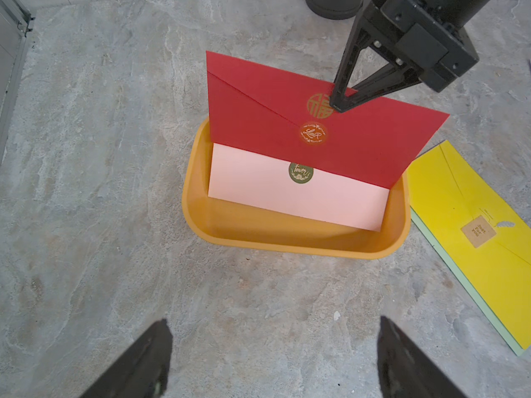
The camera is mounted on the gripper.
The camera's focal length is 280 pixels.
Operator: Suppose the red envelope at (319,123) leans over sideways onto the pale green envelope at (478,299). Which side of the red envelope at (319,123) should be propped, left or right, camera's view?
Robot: right
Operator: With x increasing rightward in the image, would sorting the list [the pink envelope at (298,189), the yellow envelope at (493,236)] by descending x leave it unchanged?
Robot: no
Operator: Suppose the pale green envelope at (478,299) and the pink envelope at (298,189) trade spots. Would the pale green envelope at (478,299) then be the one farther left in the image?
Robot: yes
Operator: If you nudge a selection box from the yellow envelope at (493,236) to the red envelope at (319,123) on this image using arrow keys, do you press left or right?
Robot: left
